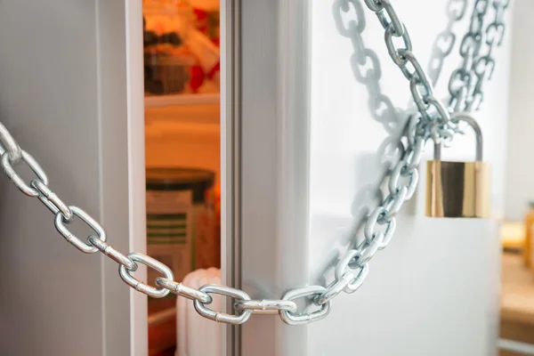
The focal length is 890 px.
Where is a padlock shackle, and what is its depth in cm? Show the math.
Position in the image: (474, 129)
Edge pixels: (434, 158), (478, 125)
Apparent span = √((478 − 434)² + (158 − 125)²) = 55 px
Real span ≈ 4.2 cm
Depth = focal length × real span ÷ apparent span = 890 × 4.2 ÷ 55 = 68.0 cm
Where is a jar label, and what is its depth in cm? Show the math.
Position in the image: (170, 230)
Edge pixels: (167, 190), (175, 279)
Apparent span = √((175 − 167)² + (279 − 190)²) = 89 px
Real span ≈ 8.3 cm
Depth = focal length × real span ÷ apparent span = 890 × 8.3 ÷ 89 = 83.0 cm
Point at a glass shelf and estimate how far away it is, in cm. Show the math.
Position in the image: (182, 100)
Edge pixels: (144, 101), (220, 98)
Apparent span = √((220 − 144)² + (101 − 98)²) = 76 px
Real span ≈ 7.1 cm
Depth = focal length × real span ÷ apparent span = 890 × 7.1 ÷ 76 = 83.1 cm
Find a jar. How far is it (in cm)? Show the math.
Position in the image: (181, 220)
Edge pixels: (176, 168), (182, 278)
Apparent span = √((182 − 176)² + (278 − 168)²) = 110 px
Real span ≈ 10.3 cm
Depth = focal length × real span ÷ apparent span = 890 × 10.3 ÷ 110 = 83.3 cm
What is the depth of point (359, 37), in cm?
60.9
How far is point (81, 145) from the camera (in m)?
0.625
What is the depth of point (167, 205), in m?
0.836
